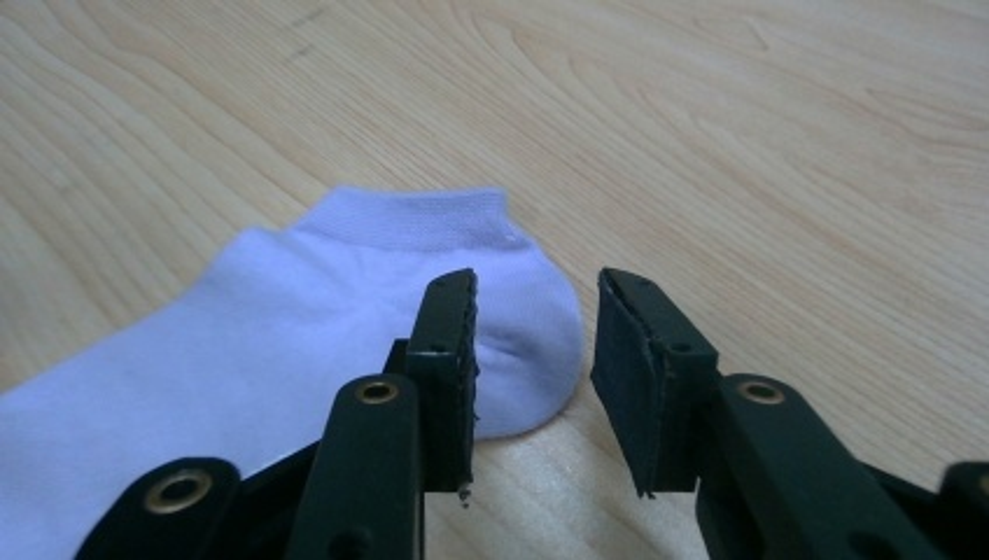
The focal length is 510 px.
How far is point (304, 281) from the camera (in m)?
0.14
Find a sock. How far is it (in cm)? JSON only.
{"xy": [211, 381], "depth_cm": 13.0}
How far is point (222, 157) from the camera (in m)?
0.18
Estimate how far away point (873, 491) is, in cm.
5.2
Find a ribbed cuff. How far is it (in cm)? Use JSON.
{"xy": [423, 220], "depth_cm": 15.3}
